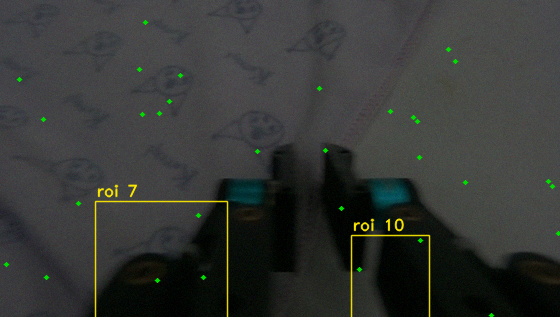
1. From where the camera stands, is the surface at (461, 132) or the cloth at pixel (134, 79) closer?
the surface at (461, 132)
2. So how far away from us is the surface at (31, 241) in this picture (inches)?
3.7 in
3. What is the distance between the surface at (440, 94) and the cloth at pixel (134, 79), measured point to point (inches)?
5.7 in
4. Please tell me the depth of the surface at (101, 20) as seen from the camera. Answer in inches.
6.4 in
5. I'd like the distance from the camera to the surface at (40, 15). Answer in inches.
6.6 in
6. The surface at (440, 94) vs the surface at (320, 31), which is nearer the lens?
the surface at (440, 94)
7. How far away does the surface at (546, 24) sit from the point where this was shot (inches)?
5.8 in
